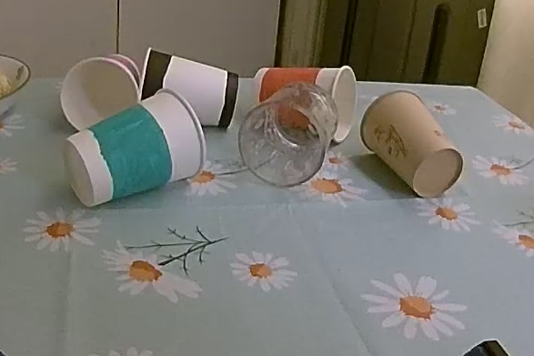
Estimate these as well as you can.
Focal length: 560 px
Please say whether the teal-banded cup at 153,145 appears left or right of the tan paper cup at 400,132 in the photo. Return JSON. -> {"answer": "left"}
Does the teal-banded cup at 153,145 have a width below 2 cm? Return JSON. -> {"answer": false}
